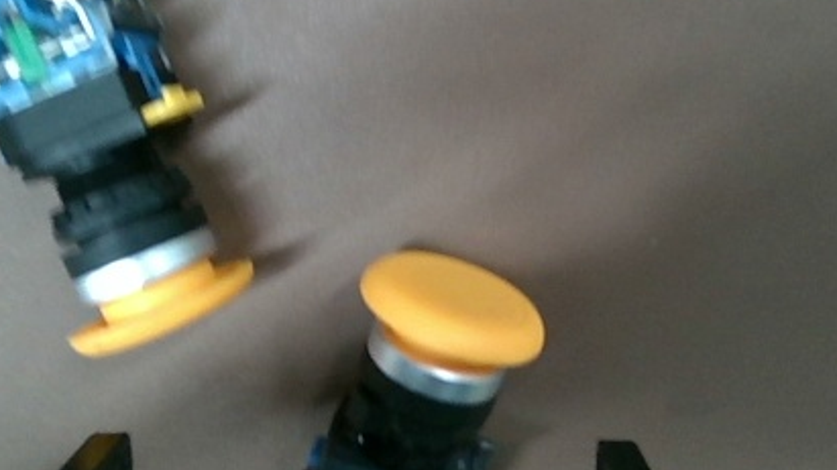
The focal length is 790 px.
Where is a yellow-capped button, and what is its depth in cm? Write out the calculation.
Pixel: (447, 312)
Opposite edges: (360, 291), (542, 336)
Apparent size = √((542 - 360)² + (336 - 291)²) = 187 px
Actual size ≈ 3.6 cm
Depth = focal length · actual size / apparent size = 790 · 3.6 / 187 = 15.2 cm
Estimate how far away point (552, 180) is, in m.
0.17
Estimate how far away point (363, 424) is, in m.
0.15
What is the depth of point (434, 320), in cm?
14.7
